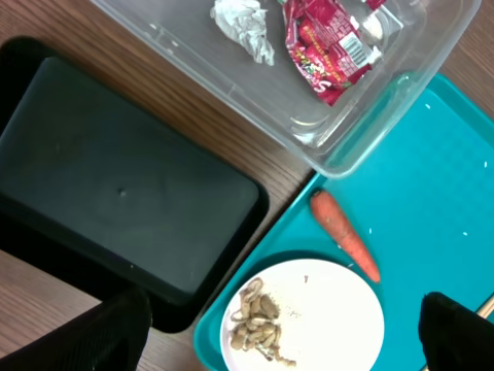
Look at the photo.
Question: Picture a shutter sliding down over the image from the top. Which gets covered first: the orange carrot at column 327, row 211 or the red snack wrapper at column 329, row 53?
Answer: the red snack wrapper

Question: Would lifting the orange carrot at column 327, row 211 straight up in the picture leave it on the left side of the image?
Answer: no

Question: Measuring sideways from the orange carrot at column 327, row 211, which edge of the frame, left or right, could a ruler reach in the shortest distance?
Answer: right

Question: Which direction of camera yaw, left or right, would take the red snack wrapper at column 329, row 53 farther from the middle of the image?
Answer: left

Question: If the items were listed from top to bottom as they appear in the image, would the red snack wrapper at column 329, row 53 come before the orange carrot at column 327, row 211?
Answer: yes

